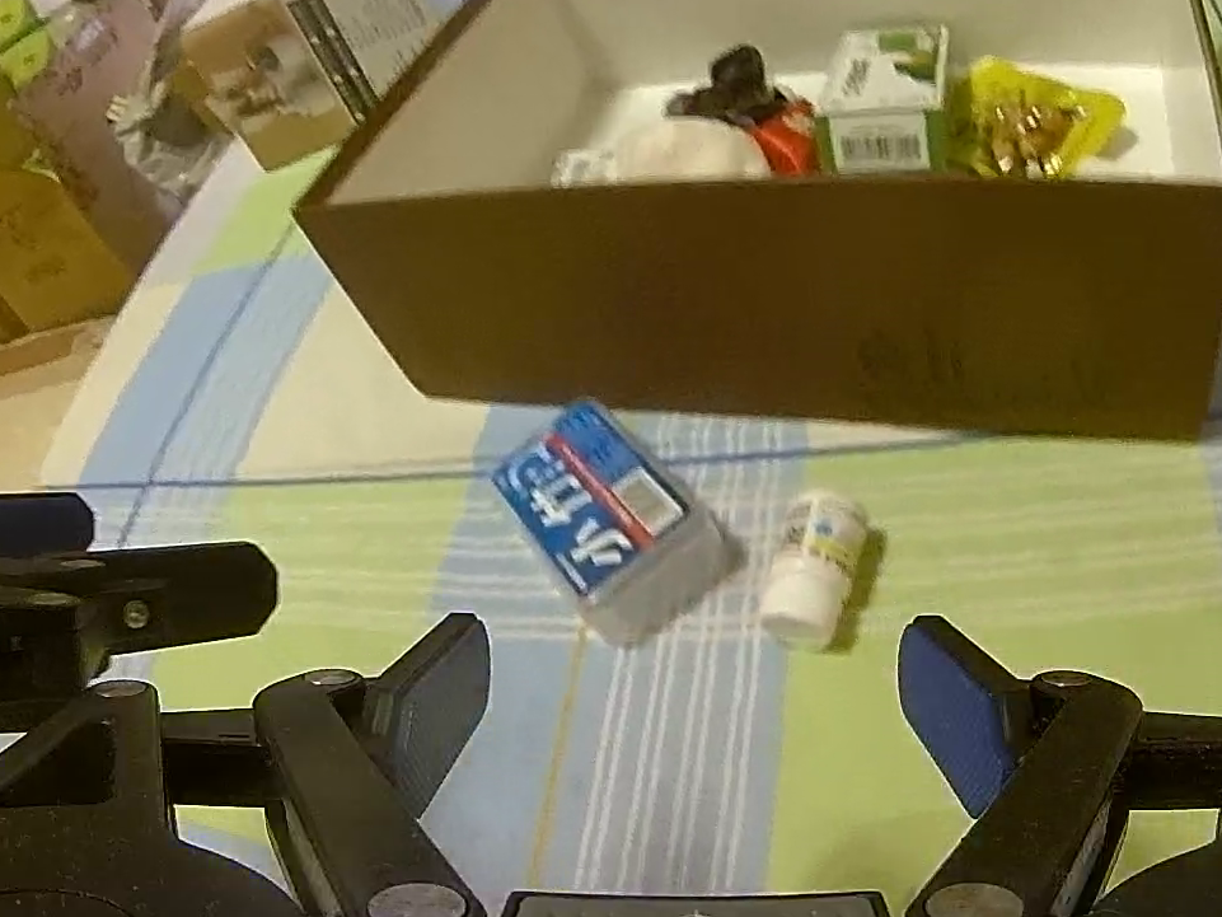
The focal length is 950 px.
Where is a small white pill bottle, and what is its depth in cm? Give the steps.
Pixel: (820, 550)
Endpoints: (790, 642), (836, 495)
Span in the image = sqrt((836 - 790)^2 + (642 - 495)^2) = 154 px
True span: about 5.0 cm
Distance from the camera = focal length * true span / span in the image = 950 * 5.0 / 154 = 30.8 cm
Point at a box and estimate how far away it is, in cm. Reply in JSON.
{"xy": [876, 298], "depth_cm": 29.7}
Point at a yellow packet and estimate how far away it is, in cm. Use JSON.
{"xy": [1025, 125], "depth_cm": 40.6}
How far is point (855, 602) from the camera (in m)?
0.31
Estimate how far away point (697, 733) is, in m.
0.30
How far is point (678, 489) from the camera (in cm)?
32.5
